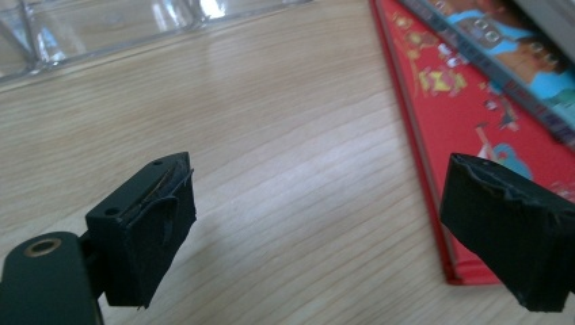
1. Can you see whether the spot at pixel column 450, row 245 or the red book at column 468, row 127 is farther from the camera? Answer in a sentence.
The red book at column 468, row 127 sits farther back.
2. Can you see whether the spot at pixel column 412, row 114 or the spot at pixel column 53, row 214 is farther from the camera? Answer in a sentence.
The spot at pixel column 412, row 114 sits farther back.
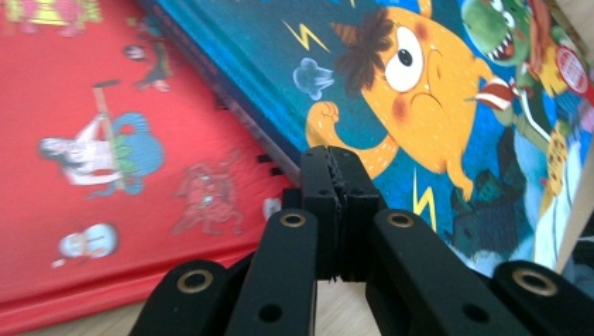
3. Can you see whether the spot at pixel column 443, row 270 or the spot at pixel column 151, row 187 is farther from the camera? Answer in a sentence.
The spot at pixel column 151, row 187 sits farther back.
